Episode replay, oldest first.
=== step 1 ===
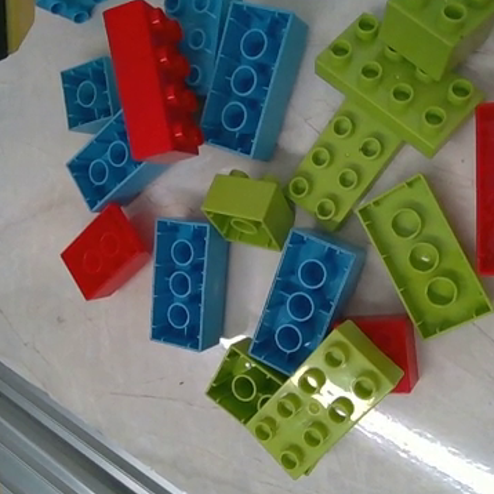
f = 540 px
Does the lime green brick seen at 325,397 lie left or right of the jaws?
Confirmed: right.
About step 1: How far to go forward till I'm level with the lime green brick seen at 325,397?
Something like 4.2 in.
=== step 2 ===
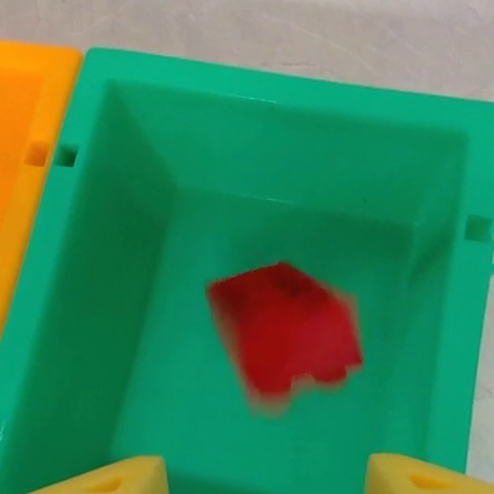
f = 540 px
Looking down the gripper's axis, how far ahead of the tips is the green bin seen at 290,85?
About 3.5 in.
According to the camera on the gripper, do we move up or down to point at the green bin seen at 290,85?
Nudge it up.
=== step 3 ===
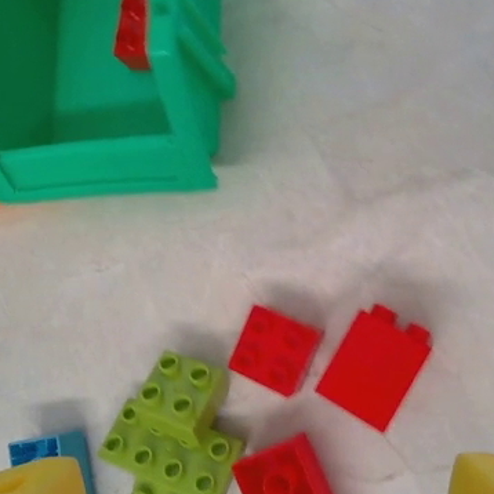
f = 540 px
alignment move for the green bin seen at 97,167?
2.9 in left and 0.4 in up in the tool frame.
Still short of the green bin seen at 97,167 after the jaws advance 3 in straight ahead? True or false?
True
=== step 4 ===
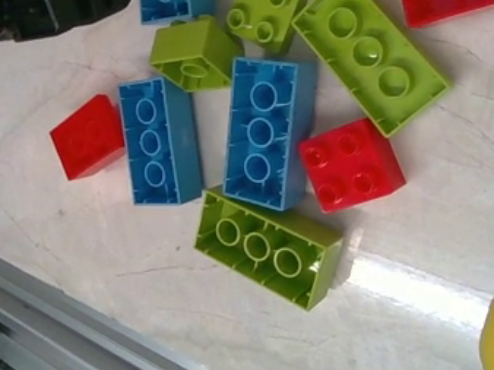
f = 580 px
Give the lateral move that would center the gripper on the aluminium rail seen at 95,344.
Approximately 2.5 in left.
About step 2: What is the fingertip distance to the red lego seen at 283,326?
Around 3.9 in to the red lego seen at 283,326.
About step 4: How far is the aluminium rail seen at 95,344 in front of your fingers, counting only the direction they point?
About 7.7 in, forward only.
